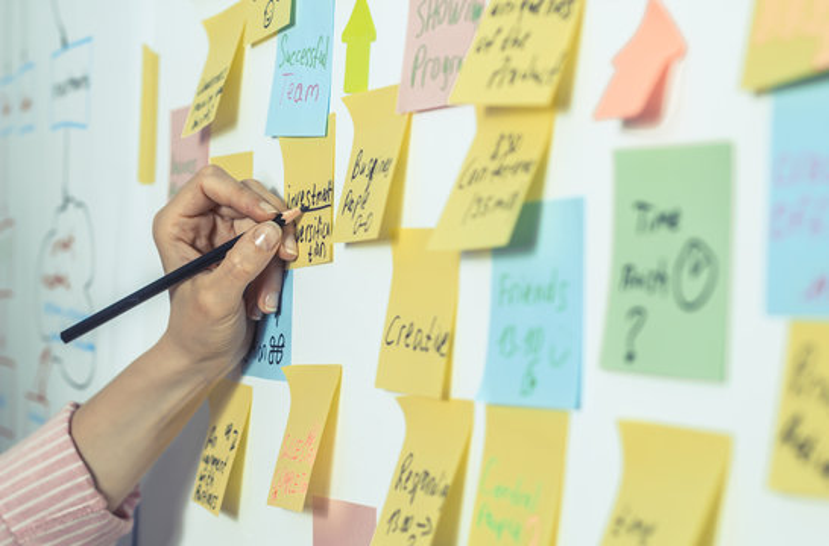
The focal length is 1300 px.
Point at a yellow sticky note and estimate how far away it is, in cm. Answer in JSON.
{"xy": [419, 317], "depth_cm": 56.2}
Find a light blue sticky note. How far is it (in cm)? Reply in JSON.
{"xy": [538, 310], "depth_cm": 51.2}
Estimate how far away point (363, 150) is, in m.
0.598
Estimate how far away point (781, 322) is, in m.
0.443
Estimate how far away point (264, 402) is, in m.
0.672
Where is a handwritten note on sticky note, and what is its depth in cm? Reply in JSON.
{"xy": [671, 263], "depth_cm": 46.8}
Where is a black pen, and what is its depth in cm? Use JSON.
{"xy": [164, 282], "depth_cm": 67.3}
